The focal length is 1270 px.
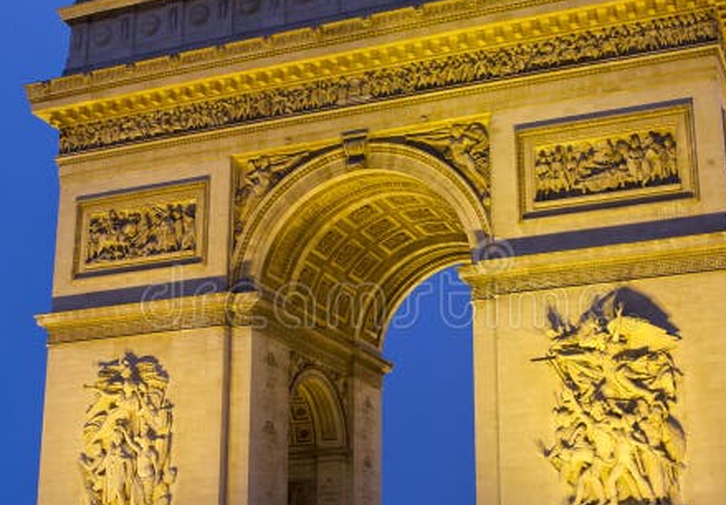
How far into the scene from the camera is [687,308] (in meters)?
22.2

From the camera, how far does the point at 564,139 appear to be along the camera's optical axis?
24.0 meters

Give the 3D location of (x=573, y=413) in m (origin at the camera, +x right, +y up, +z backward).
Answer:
(3.69, -2.82, -22.19)

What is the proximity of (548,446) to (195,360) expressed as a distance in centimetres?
762

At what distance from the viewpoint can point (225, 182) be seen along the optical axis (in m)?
26.9

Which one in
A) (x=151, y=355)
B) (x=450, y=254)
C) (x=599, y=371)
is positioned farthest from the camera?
(x=450, y=254)

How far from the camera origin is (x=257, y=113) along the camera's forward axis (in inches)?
1068

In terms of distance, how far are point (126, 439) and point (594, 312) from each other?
9797 millimetres

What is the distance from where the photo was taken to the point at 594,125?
23.8m

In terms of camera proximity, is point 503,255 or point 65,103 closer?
point 503,255

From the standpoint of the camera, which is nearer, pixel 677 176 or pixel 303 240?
pixel 677 176

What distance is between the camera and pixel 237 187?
27.0m

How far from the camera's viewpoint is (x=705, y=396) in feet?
70.9

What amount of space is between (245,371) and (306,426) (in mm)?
5752

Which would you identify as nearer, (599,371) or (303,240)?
(599,371)

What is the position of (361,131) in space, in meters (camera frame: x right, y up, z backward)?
(-0.03, 2.45, -25.84)

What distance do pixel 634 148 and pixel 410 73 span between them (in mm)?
4984

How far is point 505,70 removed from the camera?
24.9 metres

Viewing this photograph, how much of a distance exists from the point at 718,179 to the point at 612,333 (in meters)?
3.39

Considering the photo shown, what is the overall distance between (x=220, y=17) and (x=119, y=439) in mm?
9468

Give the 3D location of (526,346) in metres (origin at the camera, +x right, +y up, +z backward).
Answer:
(3.00, -1.73, -23.16)

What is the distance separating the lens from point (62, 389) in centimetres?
2691

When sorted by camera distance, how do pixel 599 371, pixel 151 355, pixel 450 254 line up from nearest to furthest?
pixel 599 371 → pixel 151 355 → pixel 450 254
